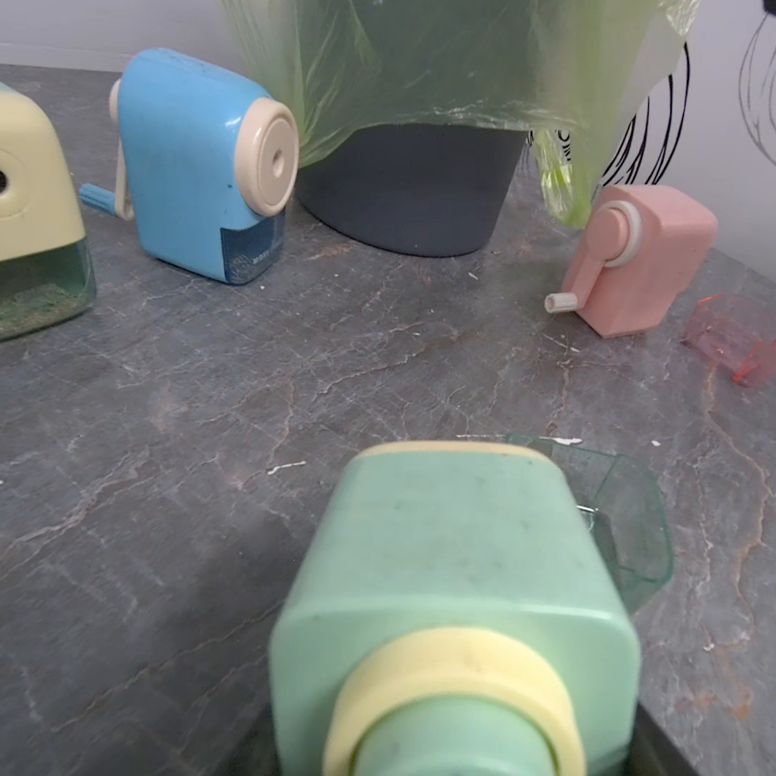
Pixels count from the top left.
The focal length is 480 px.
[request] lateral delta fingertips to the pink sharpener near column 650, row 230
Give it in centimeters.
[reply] Measured left/right from the fingertips, the pink sharpener near column 650, row 230 sits 11.8 cm right.
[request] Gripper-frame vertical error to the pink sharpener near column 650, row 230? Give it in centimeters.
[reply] The gripper's vertical error to the pink sharpener near column 650, row 230, expressed in its own frame, is 5.9 cm up.
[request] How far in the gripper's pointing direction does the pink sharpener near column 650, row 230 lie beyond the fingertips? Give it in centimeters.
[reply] The forward offset of the pink sharpener near column 650, row 230 from the gripper's fingertips along the approach axis is 23.5 cm.
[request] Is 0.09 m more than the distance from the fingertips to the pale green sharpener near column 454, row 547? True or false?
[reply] True
